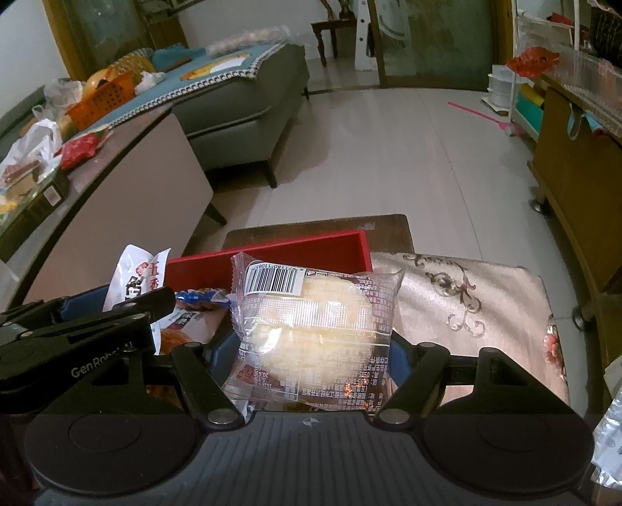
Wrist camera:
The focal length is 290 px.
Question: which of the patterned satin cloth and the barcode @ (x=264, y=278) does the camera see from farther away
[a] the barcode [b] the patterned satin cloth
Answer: [b] the patterned satin cloth

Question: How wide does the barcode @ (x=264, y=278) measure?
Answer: 1.3 cm.

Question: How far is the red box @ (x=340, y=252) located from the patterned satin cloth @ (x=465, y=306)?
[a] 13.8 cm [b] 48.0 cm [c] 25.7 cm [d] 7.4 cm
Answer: [a] 13.8 cm

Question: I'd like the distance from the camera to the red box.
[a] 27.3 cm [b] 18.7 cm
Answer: [a] 27.3 cm

